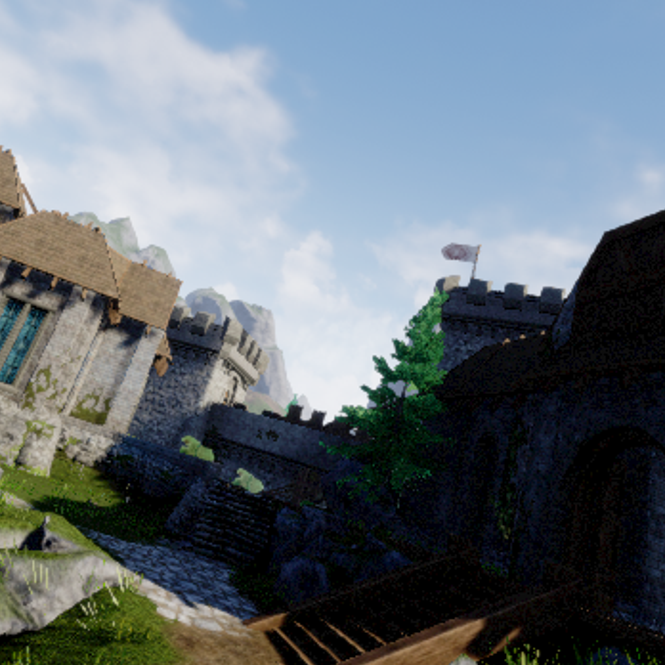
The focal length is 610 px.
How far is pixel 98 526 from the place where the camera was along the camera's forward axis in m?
17.6

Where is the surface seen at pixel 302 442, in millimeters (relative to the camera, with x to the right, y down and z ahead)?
(-2467, 8123, 48859)

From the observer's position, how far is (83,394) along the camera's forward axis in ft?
96.3

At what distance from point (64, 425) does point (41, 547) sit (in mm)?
17726

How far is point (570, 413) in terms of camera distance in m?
15.8

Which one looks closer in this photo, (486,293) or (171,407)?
(486,293)

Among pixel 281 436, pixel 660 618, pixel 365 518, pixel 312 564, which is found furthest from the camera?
pixel 281 436

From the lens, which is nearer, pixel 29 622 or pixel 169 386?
pixel 29 622

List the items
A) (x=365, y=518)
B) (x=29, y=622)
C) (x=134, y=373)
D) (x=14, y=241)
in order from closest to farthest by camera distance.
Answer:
(x=29, y=622)
(x=365, y=518)
(x=14, y=241)
(x=134, y=373)

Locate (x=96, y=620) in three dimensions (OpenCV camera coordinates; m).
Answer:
(-3.79, 4.47, 10.25)

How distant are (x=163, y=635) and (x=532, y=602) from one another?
5816 millimetres

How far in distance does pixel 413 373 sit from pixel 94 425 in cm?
1455

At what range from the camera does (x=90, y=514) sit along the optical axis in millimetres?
17946

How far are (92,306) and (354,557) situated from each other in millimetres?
18242

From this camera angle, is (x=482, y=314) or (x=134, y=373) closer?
(x=134, y=373)

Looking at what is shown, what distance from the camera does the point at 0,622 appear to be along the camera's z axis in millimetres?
9372

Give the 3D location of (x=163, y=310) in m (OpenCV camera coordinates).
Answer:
(-8.84, -1.30, 31.36)

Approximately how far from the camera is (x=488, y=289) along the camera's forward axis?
45272 millimetres

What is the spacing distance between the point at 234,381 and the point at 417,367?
35698 millimetres

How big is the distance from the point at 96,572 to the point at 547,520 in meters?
10.1

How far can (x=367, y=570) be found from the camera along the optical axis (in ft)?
45.2

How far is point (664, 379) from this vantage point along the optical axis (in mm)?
13535

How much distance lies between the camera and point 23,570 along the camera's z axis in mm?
10273
